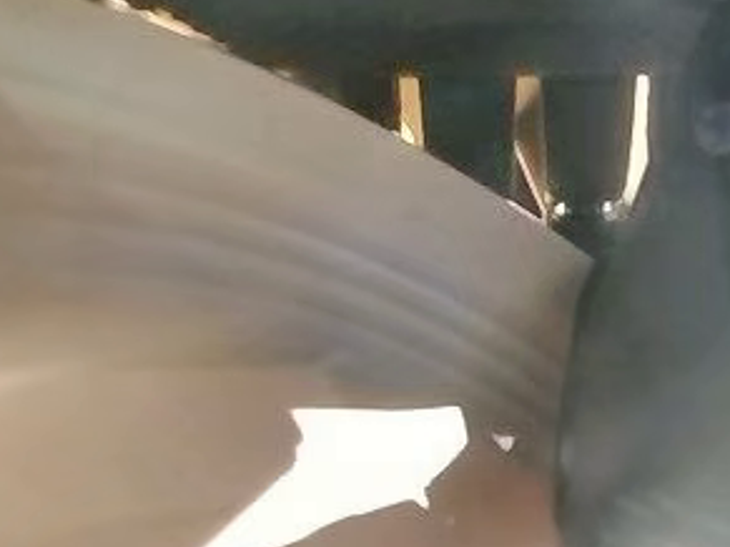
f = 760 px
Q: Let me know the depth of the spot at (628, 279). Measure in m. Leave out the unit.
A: 0.062
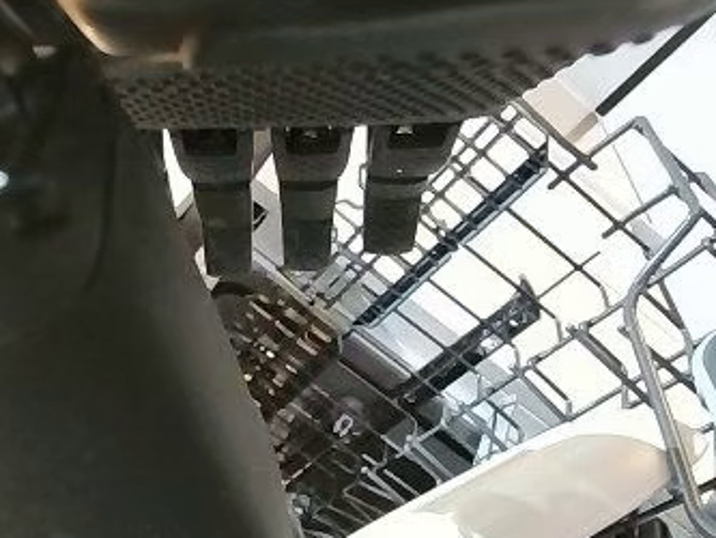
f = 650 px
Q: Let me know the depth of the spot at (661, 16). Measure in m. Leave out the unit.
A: 0.061
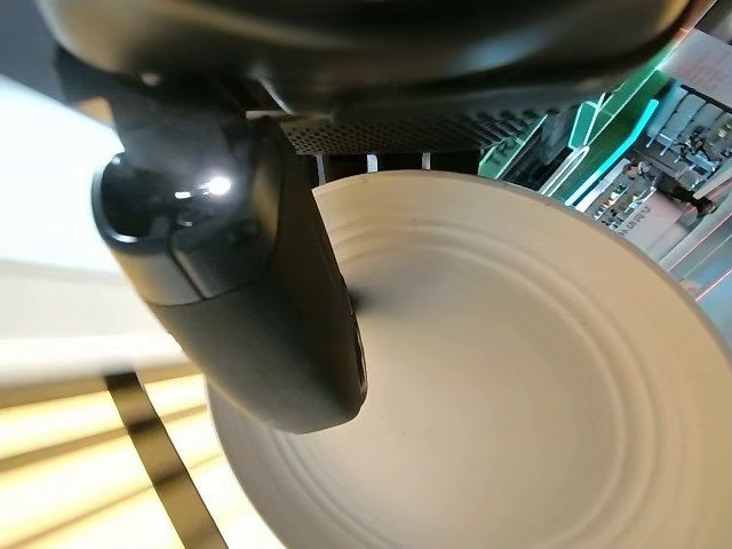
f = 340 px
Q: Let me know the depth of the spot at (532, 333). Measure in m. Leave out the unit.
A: 0.100
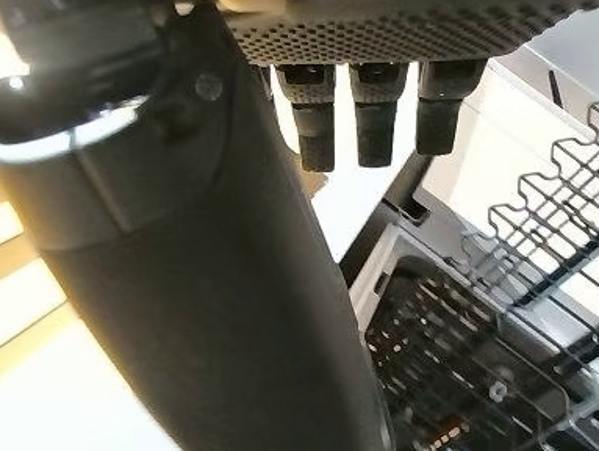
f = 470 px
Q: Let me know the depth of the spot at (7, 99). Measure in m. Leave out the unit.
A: 0.054
